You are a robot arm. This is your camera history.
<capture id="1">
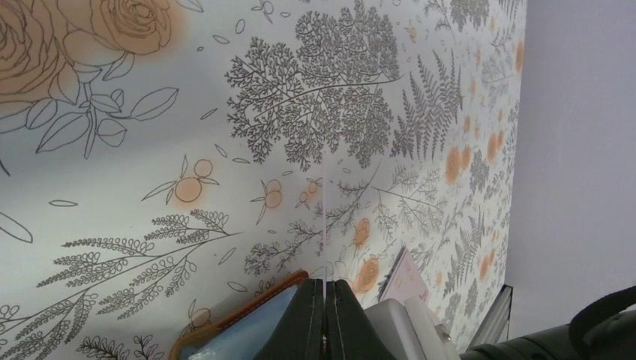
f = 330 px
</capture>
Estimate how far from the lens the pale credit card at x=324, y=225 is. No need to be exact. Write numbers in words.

Two hundred seven millimetres

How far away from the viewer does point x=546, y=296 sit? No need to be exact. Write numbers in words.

Six hundred fifty-six millimetres

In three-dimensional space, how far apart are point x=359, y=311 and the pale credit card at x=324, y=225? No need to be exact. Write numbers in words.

One hundred thirty-six millimetres

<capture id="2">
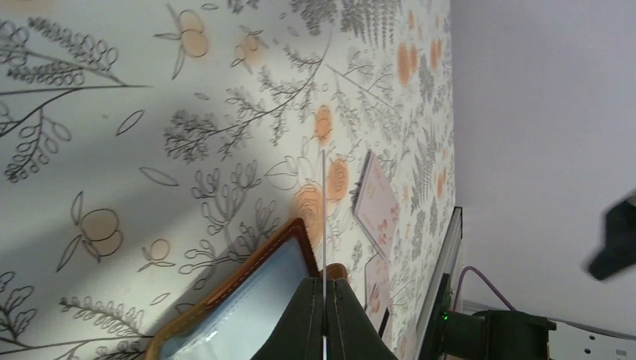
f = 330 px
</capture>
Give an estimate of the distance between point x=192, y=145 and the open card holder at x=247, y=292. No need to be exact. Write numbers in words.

Sixty-four millimetres

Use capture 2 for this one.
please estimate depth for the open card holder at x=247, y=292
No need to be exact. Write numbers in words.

One hundred thirty-three millimetres

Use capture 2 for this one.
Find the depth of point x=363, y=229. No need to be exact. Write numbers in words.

Two hundred forty-seven millimetres

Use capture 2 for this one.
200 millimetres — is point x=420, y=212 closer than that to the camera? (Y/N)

N

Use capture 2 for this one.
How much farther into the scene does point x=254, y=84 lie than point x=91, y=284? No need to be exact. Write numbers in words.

Fifty-one millimetres

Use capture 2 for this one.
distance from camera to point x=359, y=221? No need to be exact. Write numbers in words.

Two hundred thirty-seven millimetres

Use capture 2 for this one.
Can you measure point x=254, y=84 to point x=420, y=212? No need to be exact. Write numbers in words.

Three hundred twenty-five millimetres

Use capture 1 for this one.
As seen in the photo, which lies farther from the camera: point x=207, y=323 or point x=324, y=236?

Point x=324, y=236

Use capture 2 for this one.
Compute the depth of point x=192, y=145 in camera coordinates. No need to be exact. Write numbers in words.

One hundred twelve millimetres

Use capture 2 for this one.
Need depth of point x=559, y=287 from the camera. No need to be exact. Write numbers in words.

Six hundred ninety-five millimetres

